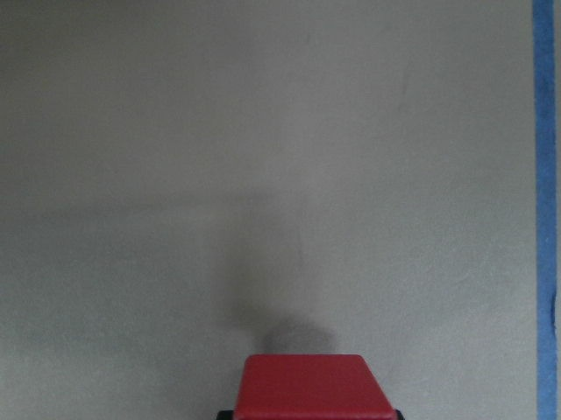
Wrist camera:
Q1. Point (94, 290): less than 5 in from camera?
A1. No.

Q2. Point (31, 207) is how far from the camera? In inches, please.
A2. 6.7 in.

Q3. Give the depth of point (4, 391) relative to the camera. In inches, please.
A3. 6.9 in.

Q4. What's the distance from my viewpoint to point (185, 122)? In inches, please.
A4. 6.8 in.

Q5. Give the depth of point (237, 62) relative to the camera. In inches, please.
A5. 6.8 in.

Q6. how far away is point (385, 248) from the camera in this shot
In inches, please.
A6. 7.2 in.

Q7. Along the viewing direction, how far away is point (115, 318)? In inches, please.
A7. 6.9 in.

